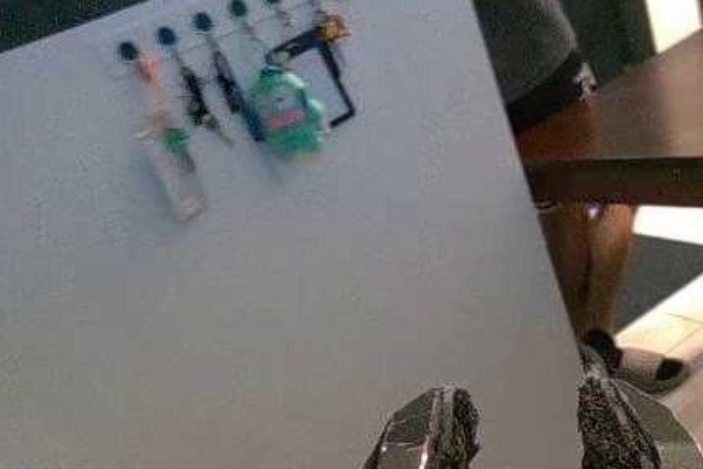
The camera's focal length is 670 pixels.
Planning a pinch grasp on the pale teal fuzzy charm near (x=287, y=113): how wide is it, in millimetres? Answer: 67 mm.
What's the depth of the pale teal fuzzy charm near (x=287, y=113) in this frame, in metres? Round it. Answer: 0.71 m.
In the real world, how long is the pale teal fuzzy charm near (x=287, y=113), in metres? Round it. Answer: 0.09 m.
